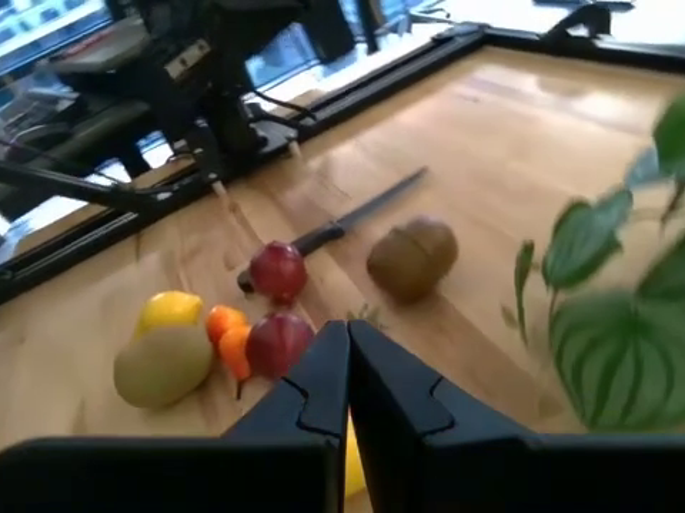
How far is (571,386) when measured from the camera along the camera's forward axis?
7.95 inches

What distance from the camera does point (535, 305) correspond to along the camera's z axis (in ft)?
0.98

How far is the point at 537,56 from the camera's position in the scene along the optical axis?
56.6 centimetres

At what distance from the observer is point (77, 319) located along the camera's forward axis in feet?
1.47

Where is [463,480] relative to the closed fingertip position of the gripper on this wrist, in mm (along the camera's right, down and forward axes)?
(10, 4, -63)

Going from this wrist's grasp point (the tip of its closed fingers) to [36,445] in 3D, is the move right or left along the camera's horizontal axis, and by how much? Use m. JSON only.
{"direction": "left", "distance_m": 0.025}

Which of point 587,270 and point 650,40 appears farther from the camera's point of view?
point 650,40

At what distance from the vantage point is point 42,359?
417 mm

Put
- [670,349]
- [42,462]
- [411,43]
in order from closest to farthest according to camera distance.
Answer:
1. [42,462]
2. [670,349]
3. [411,43]

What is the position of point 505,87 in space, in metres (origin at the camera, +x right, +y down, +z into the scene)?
(0.183, -0.191, 0.533)

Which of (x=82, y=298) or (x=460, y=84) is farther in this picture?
(x=460, y=84)

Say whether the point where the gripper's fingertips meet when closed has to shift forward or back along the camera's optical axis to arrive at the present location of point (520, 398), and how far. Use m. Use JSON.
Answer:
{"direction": "forward", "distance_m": 0.148}

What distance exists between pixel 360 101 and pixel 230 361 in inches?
16.20

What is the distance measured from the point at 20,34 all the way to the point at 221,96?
301.2cm

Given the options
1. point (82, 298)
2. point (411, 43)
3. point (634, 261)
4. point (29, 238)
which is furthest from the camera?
point (411, 43)

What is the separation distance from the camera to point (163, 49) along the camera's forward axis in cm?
36.1

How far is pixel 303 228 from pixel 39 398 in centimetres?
27.7

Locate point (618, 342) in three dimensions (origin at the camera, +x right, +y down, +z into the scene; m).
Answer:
(0.106, 0.033, 0.186)

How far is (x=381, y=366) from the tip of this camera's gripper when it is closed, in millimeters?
30

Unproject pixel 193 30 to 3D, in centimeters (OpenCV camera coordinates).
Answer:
(-12.2, -18.4, 36.6)

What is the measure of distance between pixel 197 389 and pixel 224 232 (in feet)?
0.66

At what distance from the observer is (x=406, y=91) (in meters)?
0.61

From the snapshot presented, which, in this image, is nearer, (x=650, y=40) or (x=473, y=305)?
(x=473, y=305)

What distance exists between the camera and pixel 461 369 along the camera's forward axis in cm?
28.1

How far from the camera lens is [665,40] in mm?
470

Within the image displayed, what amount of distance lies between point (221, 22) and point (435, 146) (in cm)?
24.2

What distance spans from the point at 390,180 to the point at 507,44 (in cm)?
29.9
